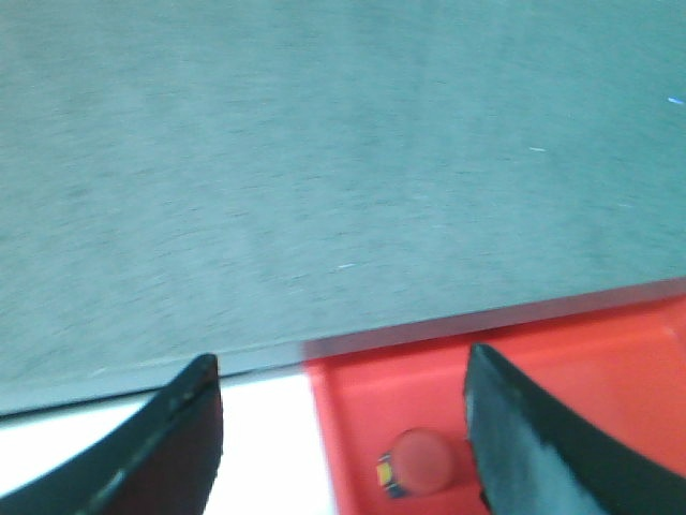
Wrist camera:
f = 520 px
What lateral offset do the fingertips have to make up to be aligned with the red tray at column 613, row 364 (centimeters)?
Answer: right: 21.9
tcp to the red tray at column 613, row 364 along the approach axis, how far
In centimeters, please. Number only.
Answer: 26.5
